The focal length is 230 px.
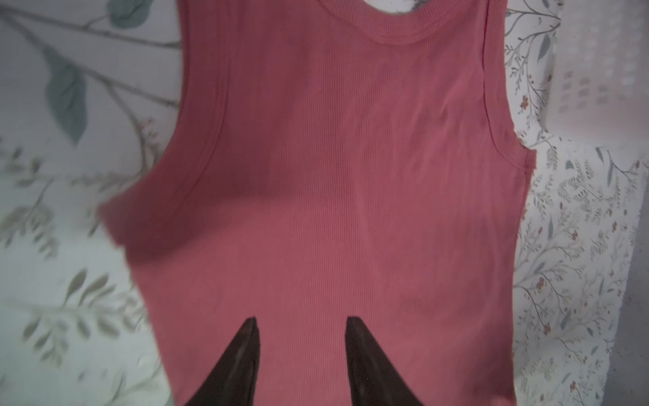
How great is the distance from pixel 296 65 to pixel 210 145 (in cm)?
7.2

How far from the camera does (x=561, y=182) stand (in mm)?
283

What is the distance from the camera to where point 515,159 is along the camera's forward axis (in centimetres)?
24.3

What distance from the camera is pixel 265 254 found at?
0.152 m

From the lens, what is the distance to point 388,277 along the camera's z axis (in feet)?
0.636

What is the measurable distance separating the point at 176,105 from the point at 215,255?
0.083m

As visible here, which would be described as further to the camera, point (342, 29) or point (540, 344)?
point (540, 344)

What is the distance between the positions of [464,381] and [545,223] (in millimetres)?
202

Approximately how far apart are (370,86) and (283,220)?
4.41 inches

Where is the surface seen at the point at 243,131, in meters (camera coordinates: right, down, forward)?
(-0.038, -0.039, 0.138)

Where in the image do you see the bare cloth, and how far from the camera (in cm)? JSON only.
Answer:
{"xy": [351, 176], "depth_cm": 16.9}

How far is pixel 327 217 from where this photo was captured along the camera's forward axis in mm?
165

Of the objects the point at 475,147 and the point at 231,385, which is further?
the point at 475,147

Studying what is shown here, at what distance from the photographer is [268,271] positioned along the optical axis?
154 millimetres

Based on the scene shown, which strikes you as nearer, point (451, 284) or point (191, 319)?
point (191, 319)

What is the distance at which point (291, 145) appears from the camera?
5.90 inches

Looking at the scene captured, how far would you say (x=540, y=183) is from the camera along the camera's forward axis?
26.5cm

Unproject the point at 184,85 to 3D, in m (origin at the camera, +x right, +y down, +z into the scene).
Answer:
(-0.066, -0.059, 0.124)
